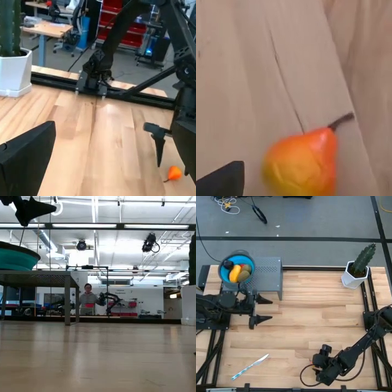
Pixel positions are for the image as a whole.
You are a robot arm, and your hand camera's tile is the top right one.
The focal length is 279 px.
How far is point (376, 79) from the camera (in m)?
0.133
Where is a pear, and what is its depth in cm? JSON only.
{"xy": [302, 172], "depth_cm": 9.7}
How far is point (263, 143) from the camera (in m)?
0.130
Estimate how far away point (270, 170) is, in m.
0.100
